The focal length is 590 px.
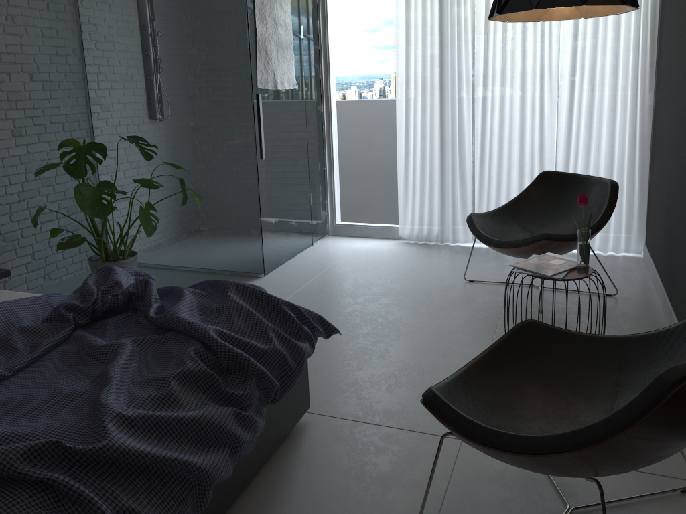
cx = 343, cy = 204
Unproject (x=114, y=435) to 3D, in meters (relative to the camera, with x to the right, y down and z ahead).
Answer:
(-0.51, 0.52, 1.32)

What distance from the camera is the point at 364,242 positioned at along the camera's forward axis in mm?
4978

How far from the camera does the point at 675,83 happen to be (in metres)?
3.26

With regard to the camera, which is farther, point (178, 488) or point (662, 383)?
point (178, 488)

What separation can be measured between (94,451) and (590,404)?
142 centimetres

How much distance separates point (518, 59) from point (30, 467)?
406 cm

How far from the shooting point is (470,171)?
183 inches

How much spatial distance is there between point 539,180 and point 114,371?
3.16 m

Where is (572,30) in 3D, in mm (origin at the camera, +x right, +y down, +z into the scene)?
(1629, -1235, 4201)

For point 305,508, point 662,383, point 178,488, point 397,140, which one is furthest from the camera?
point 397,140

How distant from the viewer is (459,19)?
442cm

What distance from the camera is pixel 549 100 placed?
432 centimetres

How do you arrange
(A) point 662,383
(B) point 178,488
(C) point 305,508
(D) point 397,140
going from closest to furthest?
(A) point 662,383 → (B) point 178,488 → (C) point 305,508 → (D) point 397,140

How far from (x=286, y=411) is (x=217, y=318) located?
53 cm

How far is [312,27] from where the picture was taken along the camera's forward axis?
15.7ft

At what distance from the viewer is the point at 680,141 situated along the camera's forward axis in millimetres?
3035

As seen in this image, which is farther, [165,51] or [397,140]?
[397,140]

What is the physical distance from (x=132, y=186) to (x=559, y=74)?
3248 millimetres

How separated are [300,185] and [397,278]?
3.79 ft

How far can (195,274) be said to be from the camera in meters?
4.30

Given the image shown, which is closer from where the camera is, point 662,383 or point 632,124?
point 662,383

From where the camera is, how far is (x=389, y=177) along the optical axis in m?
5.02

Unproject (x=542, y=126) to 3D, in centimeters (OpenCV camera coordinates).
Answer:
(146, -57, 435)
